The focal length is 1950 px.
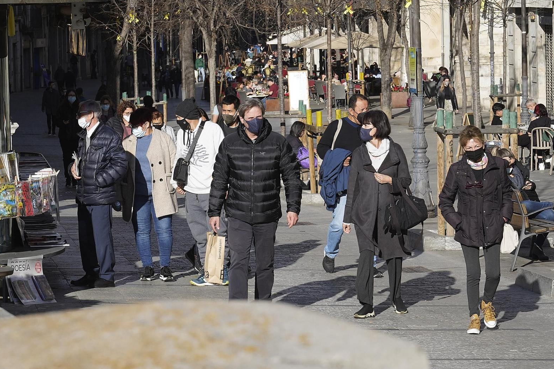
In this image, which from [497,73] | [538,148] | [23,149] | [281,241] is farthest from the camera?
[497,73]

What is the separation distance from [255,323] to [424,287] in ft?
50.2

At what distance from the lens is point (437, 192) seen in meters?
26.2

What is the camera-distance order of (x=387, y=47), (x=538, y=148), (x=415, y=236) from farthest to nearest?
(x=387, y=47), (x=538, y=148), (x=415, y=236)

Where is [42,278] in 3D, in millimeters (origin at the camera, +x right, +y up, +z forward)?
(-2030, -814, 16915)

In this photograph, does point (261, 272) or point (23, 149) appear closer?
point (261, 272)

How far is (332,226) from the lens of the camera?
66.4 ft

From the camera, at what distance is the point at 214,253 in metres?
18.4

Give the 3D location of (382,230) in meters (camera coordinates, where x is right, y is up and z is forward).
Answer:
(0.87, -0.38, 16.22)

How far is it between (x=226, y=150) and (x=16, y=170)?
4.03 m

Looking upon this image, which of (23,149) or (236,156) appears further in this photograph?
(23,149)

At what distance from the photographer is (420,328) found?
1546 centimetres

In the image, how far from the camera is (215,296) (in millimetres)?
17685

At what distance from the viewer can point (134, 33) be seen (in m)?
66.7

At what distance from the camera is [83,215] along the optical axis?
1842 centimetres

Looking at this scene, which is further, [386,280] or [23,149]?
[23,149]

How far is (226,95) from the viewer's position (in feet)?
65.9

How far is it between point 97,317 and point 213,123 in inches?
578

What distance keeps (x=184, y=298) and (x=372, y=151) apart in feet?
7.72

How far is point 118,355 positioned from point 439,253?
19619 millimetres

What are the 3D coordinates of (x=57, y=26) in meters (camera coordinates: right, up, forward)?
(-2.46, 1.77, 21.84)

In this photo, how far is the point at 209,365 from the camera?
3.62 meters

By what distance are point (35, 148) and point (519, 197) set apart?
3238 cm
